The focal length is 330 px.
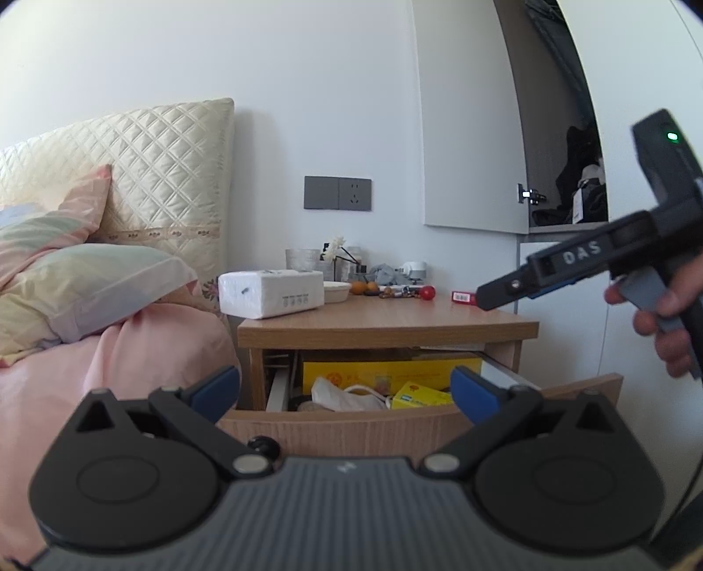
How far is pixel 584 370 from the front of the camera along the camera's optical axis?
610 millimetres

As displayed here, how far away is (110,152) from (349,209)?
62.6 centimetres

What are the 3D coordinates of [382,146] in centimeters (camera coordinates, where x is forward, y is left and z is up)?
(79.6, -9.0, 38.3)

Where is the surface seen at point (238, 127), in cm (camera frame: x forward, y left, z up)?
(73.0, 28.4, 42.6)

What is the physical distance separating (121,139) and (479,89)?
992mm

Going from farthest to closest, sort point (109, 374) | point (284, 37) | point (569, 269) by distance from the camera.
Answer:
1. point (284, 37)
2. point (109, 374)
3. point (569, 269)

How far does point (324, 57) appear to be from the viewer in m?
0.74

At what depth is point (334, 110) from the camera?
0.77m

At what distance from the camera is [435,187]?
808 mm

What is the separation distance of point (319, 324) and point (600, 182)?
855 mm

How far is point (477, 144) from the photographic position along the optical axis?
809 millimetres

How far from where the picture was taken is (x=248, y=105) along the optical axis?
2.382 feet

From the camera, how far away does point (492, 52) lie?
781 millimetres

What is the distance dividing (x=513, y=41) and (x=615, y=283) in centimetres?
115.9

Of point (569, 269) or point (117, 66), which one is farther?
point (117, 66)

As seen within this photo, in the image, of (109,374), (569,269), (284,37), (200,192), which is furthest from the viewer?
(284,37)

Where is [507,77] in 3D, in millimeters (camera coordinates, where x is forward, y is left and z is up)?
(797, -519, 702)

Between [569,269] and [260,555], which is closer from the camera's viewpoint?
[260,555]

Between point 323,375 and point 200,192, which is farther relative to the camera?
point 200,192

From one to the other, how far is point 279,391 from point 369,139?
0.69 m

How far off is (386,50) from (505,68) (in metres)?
0.41

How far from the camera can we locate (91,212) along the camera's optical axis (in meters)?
0.50

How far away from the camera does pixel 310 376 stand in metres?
0.41
